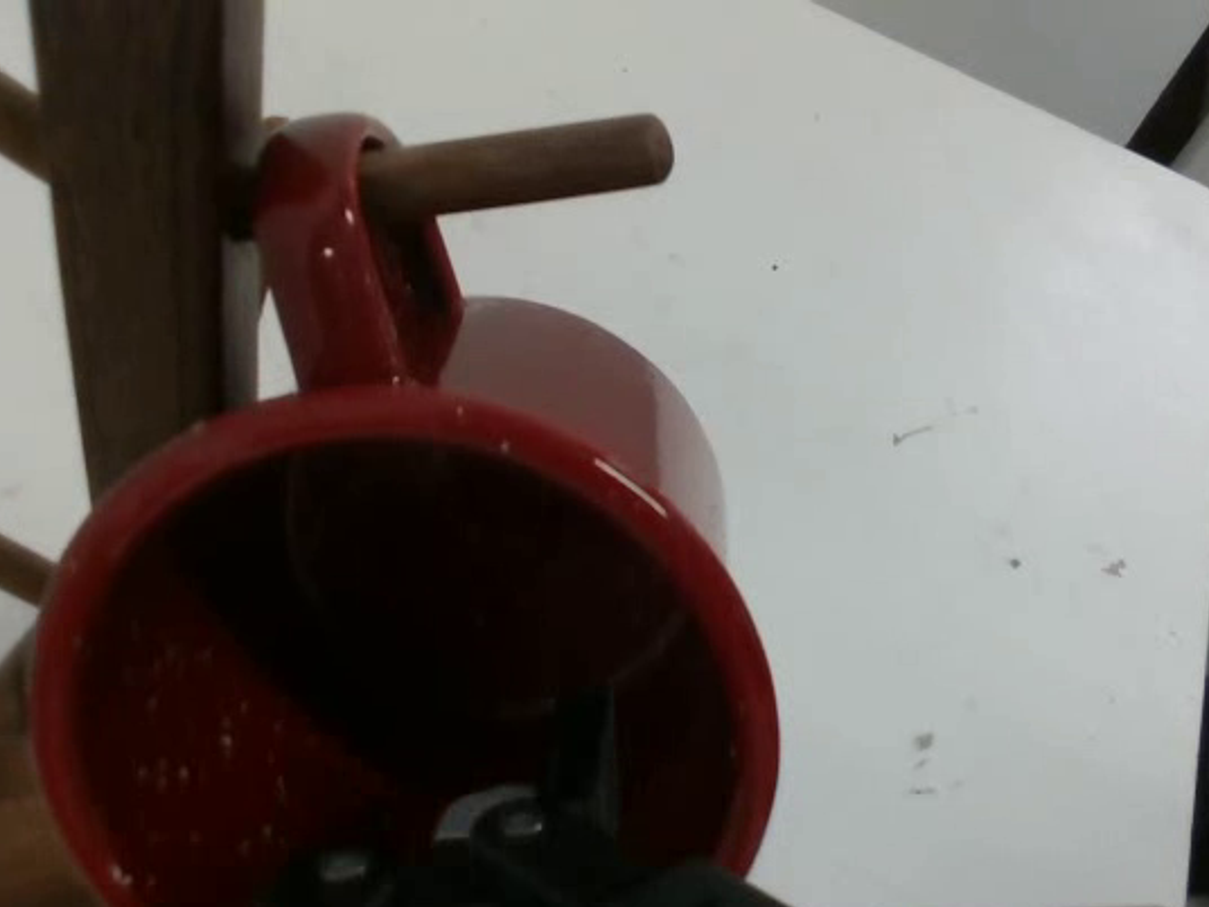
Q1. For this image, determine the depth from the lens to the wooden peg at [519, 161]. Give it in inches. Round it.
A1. 7 in

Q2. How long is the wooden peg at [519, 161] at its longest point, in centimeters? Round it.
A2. 4 cm

